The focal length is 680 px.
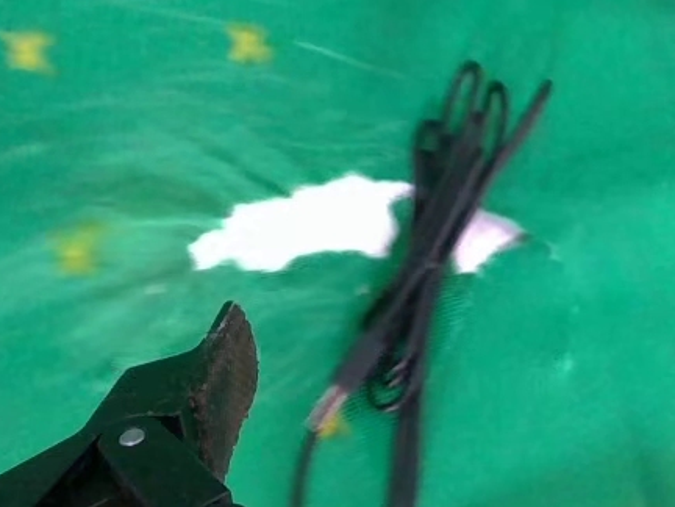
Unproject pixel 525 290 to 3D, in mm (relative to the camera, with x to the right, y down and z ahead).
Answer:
(64, 12, 224)

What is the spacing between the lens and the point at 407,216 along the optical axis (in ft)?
0.739

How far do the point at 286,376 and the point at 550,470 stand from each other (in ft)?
0.297

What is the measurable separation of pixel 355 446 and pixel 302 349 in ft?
0.112

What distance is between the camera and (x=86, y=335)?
0.209 meters

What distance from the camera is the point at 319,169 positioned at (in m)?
0.226

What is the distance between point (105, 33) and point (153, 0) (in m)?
0.019

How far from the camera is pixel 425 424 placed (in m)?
0.212

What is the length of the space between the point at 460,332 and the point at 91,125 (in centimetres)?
13.2

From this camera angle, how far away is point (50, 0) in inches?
9.02

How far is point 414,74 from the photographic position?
235 millimetres

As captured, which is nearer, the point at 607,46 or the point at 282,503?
the point at 282,503

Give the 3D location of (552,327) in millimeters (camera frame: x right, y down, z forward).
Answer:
(72, 25, 222)

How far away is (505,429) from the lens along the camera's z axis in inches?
8.43

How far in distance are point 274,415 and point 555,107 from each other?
0.470ft

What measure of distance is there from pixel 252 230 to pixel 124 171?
0.139ft

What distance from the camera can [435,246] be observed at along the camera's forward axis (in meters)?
0.218

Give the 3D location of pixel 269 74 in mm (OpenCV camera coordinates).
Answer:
(-21, -59, 231)

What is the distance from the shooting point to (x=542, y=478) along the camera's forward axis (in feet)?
0.695
